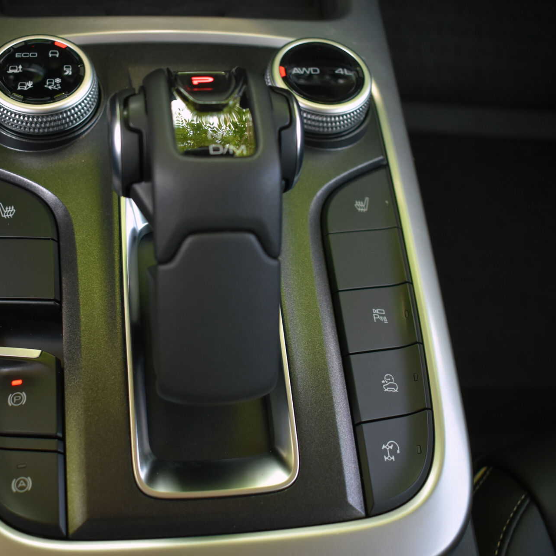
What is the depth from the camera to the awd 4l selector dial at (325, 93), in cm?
38.8
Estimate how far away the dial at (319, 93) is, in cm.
38.8
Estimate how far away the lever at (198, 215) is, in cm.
30.7
